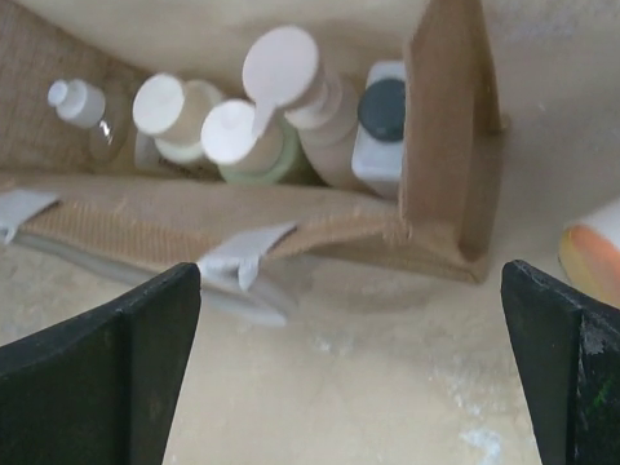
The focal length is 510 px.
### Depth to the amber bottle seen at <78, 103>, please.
37.9 centimeters.

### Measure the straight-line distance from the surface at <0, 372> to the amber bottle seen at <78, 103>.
34.6 centimeters.

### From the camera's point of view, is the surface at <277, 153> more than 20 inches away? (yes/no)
No.

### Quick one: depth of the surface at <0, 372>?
7.7 centimeters.

